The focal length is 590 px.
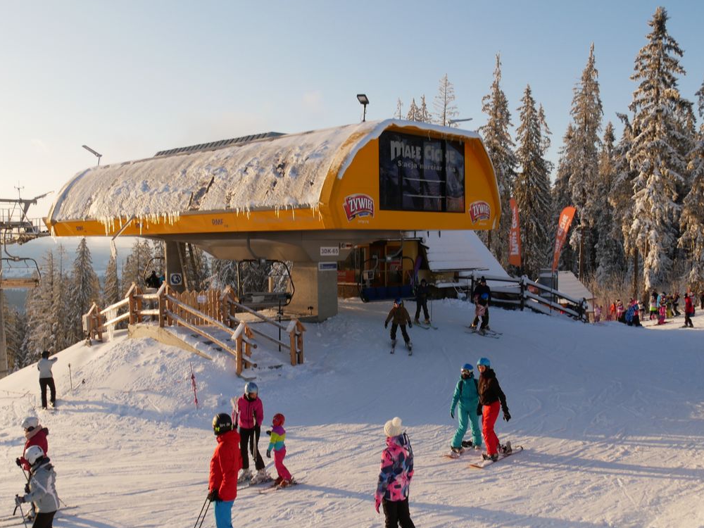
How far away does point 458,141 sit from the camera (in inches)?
709

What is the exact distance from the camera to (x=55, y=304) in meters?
54.9

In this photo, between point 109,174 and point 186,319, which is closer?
point 186,319

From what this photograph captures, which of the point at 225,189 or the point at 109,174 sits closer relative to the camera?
the point at 225,189

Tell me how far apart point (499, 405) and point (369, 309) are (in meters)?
12.0

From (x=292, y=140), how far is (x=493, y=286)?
45.3 ft

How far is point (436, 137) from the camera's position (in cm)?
1740

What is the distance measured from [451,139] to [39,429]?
13.8 m

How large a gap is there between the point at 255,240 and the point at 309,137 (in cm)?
391

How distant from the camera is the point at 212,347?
15105 millimetres

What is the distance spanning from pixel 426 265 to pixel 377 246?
101 inches

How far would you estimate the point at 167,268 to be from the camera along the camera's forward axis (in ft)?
71.7

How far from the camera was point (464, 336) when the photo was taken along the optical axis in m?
18.1

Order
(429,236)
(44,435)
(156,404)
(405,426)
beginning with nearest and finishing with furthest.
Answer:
(44,435)
(405,426)
(156,404)
(429,236)

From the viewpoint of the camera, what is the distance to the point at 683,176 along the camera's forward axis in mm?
38613

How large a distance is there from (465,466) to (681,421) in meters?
5.15

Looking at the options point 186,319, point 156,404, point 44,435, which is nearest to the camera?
point 44,435

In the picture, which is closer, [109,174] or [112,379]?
[112,379]

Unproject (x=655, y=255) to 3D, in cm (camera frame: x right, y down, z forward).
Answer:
(1629, -43, 3168)

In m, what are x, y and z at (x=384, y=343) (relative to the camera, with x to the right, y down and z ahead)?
(0.92, 2.28, 16.82)

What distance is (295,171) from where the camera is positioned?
1587cm

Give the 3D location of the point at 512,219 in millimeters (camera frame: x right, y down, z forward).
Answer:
(9058, -2513, 33161)

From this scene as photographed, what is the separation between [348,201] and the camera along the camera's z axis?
15.1 metres
